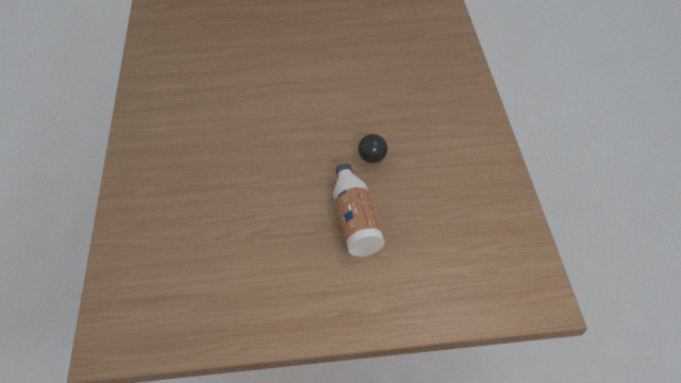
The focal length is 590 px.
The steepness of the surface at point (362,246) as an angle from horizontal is 90 deg.
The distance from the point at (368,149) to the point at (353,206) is 145mm.
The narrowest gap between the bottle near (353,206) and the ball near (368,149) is 35mm.
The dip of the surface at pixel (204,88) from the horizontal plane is 0 deg.
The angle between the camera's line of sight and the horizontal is 54 deg.
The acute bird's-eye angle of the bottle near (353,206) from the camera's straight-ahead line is 12 deg.
